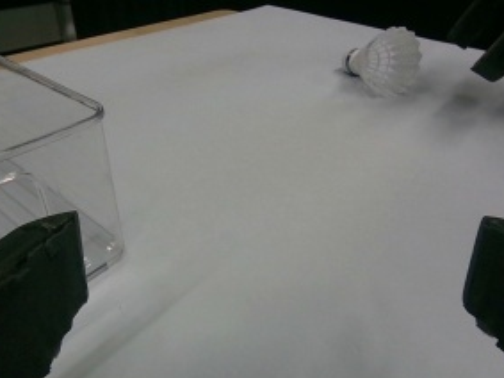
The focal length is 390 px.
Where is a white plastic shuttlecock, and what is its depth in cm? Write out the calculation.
Location: (383, 63)
Opposite edges: (372, 40), (403, 92)
Size in the image = √((403 - 372)² + (92 - 40)²) = 61 px
Physical size ≈ 6.0 cm
Distance = focal length · physical size / size in the image = 390 · 6.0 / 61 = 38.4 cm
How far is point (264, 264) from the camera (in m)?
0.200
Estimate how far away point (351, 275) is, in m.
0.197
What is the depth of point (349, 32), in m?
0.554
